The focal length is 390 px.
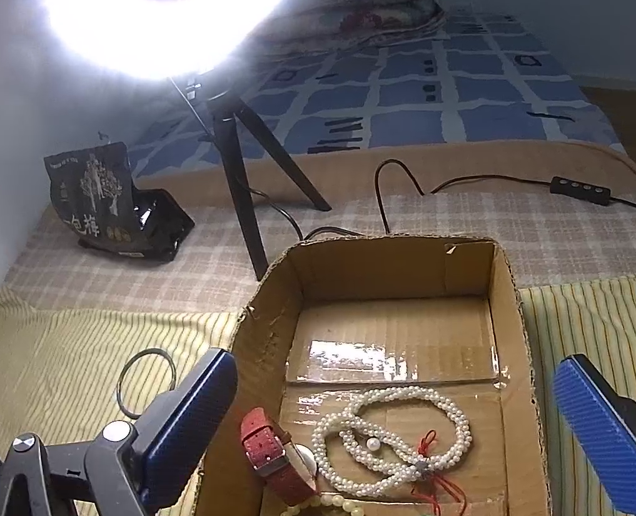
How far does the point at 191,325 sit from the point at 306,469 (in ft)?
0.598

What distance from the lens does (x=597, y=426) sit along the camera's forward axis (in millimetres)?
70

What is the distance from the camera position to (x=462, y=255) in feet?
0.866

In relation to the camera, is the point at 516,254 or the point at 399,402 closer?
the point at 399,402

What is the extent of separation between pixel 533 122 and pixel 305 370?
49.0 centimetres

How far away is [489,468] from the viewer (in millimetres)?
196

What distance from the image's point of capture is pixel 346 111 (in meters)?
0.650

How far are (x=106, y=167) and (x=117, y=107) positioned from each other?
21.63 inches

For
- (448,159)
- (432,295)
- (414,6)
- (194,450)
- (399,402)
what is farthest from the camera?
(414,6)

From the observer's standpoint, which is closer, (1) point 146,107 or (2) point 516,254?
(2) point 516,254

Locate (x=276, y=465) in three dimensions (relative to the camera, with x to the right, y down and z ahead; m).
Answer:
(-0.027, 0.112, 0.187)

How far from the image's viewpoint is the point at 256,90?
2.775 ft

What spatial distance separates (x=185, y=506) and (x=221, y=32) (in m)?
0.358

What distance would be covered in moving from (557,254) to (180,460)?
33.5 centimetres

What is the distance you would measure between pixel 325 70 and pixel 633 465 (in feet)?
3.063

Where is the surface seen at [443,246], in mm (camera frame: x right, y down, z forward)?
(89, -8, 266)

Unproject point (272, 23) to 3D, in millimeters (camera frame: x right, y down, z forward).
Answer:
(-156, -647, 934)

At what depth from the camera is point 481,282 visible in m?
0.275

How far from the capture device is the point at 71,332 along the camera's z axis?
39.0 centimetres

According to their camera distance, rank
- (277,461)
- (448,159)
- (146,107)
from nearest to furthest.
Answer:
(277,461) < (448,159) < (146,107)

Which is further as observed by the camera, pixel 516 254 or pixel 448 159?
pixel 448 159

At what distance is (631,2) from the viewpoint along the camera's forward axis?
0.878m

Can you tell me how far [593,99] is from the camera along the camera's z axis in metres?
1.136
